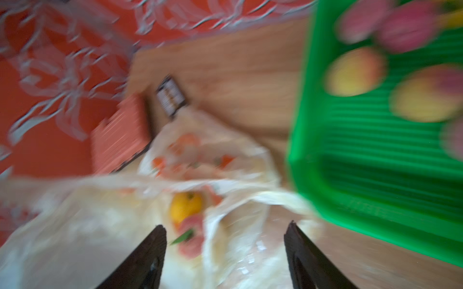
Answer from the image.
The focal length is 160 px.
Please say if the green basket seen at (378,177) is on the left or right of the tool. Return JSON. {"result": "right"}
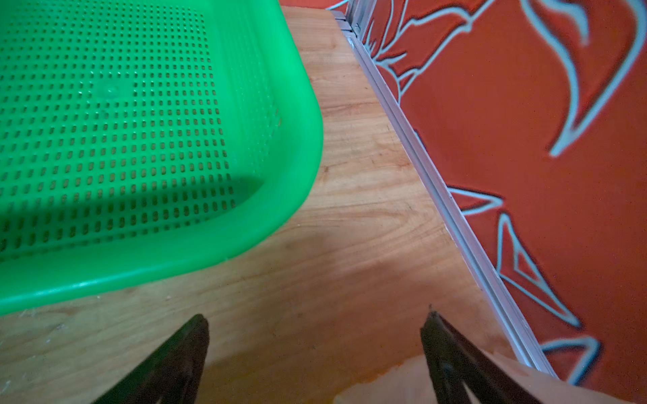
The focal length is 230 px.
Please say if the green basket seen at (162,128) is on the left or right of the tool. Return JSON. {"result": "left"}
